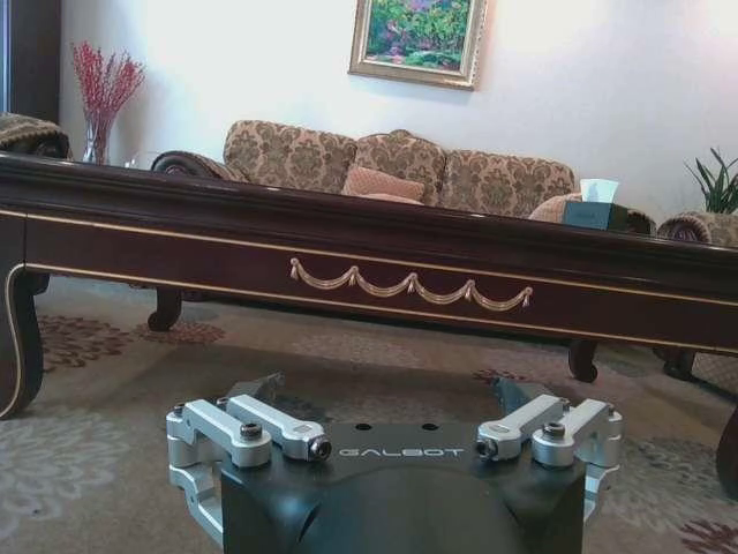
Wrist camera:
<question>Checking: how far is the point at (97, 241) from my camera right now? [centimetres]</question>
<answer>83.5 centimetres.</answer>
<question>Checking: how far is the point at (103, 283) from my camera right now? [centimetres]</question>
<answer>219.0 centimetres.</answer>
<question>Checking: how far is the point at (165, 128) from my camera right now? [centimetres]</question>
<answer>289.6 centimetres.</answer>
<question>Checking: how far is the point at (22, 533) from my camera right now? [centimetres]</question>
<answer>61.3 centimetres.</answer>
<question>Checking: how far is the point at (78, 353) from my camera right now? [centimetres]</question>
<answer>127.1 centimetres.</answer>
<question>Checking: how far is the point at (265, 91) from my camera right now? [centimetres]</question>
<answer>286.6 centimetres.</answer>
